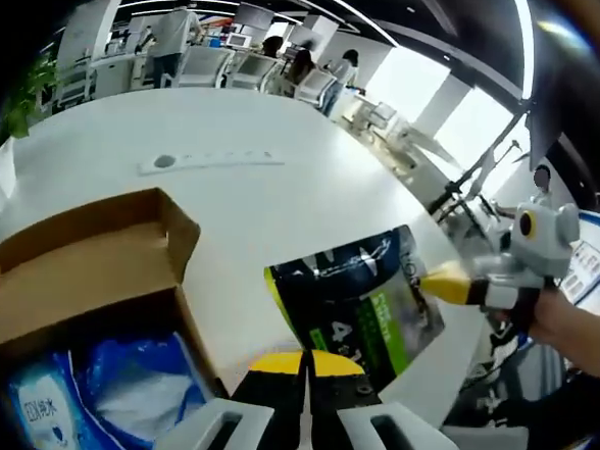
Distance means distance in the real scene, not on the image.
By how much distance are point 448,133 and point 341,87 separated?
2.26 m

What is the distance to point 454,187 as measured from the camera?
0.73 meters

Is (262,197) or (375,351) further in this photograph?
(262,197)

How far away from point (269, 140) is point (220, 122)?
14.1cm

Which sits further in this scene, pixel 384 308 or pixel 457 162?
pixel 457 162

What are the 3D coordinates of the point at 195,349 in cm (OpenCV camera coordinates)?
(-6.6, 7.4, 10.5)

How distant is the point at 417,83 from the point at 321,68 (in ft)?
8.15

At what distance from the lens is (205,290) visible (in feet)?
0.69

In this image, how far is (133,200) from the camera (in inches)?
7.76

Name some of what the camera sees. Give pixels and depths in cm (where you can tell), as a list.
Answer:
- white table (277,202): 35.1 cm
- cardboard shoe box (83,254)
- white power strip (211,162): 36.2 cm

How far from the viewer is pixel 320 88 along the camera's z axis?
97.82 inches

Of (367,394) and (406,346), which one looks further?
(406,346)

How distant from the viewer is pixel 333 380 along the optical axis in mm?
71

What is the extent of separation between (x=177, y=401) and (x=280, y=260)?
20.7cm

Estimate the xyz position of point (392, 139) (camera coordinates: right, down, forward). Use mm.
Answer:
(1897, -1848, 3994)

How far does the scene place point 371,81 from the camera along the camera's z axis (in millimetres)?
3946

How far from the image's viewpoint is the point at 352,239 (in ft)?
1.19

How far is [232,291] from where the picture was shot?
221mm
